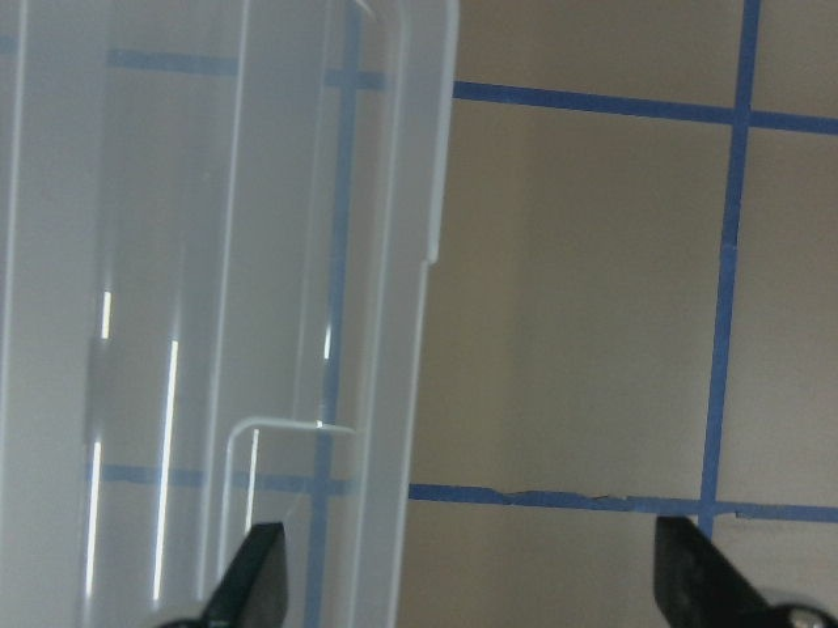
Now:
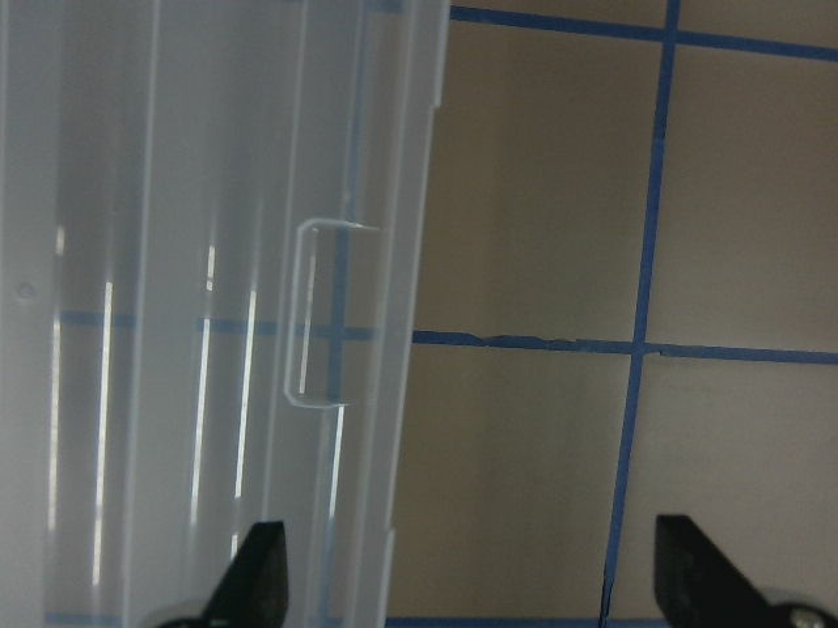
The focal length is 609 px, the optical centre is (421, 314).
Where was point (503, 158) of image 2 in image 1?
[532, 270]
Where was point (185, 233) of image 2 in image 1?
[132, 364]
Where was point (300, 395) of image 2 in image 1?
hidden
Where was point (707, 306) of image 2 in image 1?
[796, 454]
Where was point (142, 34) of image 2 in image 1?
[86, 124]
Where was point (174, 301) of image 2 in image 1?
[117, 448]
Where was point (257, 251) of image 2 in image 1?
[221, 386]
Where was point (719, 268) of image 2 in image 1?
[810, 406]
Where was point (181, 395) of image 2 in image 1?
[123, 565]
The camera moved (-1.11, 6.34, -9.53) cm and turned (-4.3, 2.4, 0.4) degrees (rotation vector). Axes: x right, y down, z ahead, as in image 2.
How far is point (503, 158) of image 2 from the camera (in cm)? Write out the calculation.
Same point in image 1: (532, 270)
Lens distortion: small
Corrected for the turn = (532, 270) rotated by (4.3, -2.4, -0.4) degrees = (506, 223)
Disparity in y = 223 - 158 = 65 px
Pixels from centre = 223 - 314 = -91 px
Depth = (focal length * move down - pixels from centre * move ahead) / disparity = (609 * 6.34 - (-91) * (-9.53)) / 65 = (3861.06 - 867.23) / 65 = 2993.83 / 65 = 46.1 cm
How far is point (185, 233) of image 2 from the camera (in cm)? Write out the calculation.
Same point in image 1: (132, 364)
Lens distortion: small
Corrected for the turn = (132, 364) rotated by (4.3, -2.4, -0.4) degrees = (101, 321)
Disparity in y = 321 - 233 = 88 px
Pixels from centre = 321 - 314 = 7 px
Depth = (focal length * move down - pixels from centre * move ahead) / disparity = (609 * 6.34 - 7 * (-9.53)) / 88 = (3861.06 - (-66.71)) / 88 = 3927.77 / 88 = 44.6 cm
